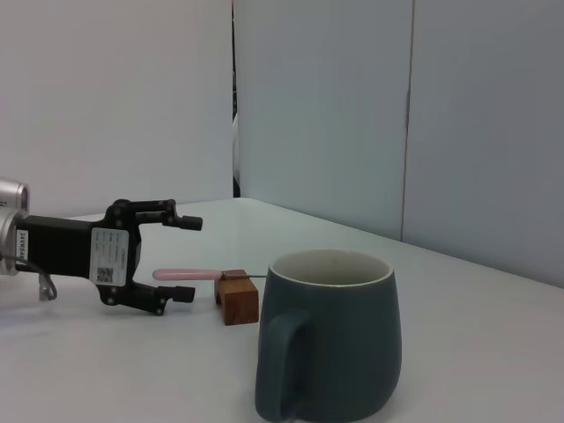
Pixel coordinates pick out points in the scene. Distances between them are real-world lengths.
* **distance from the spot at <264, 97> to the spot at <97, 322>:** 56.9 cm
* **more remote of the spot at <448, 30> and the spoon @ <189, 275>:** the spot at <448, 30>
